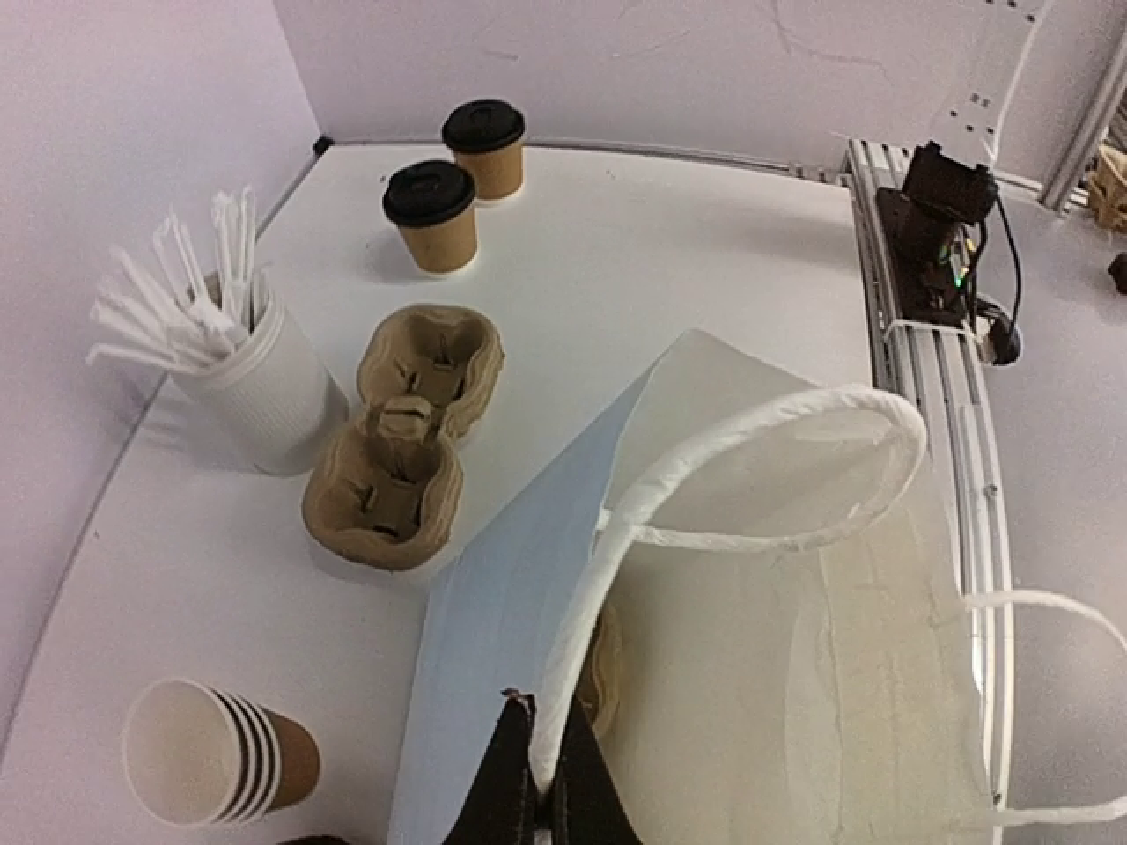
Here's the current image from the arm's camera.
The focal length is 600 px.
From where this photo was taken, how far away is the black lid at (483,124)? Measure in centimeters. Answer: 57.1 centimeters
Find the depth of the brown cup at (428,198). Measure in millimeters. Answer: 510 millimeters
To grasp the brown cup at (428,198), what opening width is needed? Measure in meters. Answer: 0.079 meters
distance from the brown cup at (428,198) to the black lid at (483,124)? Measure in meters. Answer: 0.129 meters
